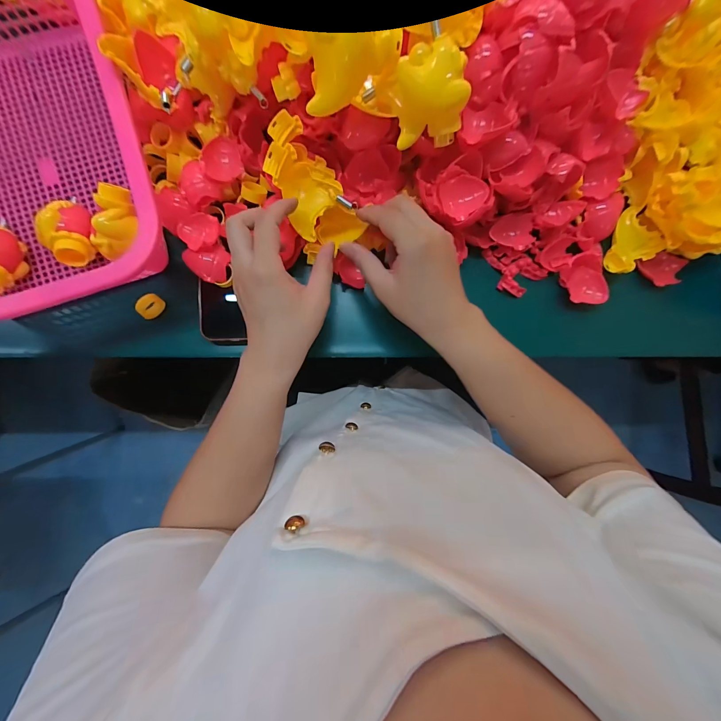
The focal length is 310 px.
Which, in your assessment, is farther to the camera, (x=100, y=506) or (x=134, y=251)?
(x=100, y=506)

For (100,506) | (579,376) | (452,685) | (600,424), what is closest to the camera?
(452,685)

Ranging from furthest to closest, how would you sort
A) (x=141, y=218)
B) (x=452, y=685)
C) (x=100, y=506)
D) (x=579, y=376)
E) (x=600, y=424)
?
(x=579, y=376) → (x=100, y=506) → (x=600, y=424) → (x=141, y=218) → (x=452, y=685)

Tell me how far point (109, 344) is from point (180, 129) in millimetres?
255

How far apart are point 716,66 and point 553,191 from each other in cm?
16.6

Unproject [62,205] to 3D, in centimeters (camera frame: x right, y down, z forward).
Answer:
(-28.7, -15.0, 29.6)

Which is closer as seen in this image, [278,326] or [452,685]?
[452,685]

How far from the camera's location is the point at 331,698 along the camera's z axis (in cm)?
12.1

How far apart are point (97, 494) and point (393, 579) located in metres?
1.275

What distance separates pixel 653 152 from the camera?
0.317 m

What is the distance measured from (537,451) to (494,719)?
222 millimetres

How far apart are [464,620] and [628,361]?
1355mm

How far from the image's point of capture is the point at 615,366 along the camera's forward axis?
1158 millimetres

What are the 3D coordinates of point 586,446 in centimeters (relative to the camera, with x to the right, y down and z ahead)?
(21.3, 8.1, 28.9)

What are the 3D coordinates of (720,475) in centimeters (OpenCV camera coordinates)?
(135.2, 43.4, 115.5)

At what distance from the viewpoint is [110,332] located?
362 millimetres

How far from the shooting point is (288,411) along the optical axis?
44.3 cm

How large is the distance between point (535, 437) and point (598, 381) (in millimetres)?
1216

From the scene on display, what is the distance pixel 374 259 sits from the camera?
0.270m

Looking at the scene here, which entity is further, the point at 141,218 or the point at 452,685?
the point at 141,218

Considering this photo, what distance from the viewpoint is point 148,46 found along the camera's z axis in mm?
263

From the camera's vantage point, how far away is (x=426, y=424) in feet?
1.073

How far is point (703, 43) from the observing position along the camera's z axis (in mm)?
285
